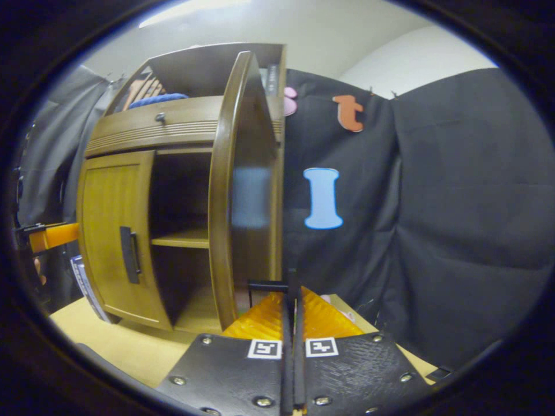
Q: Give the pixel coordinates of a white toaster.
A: Not in the image.
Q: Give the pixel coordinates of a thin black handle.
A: (265,285)
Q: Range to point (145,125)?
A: 31.7 centimetres.
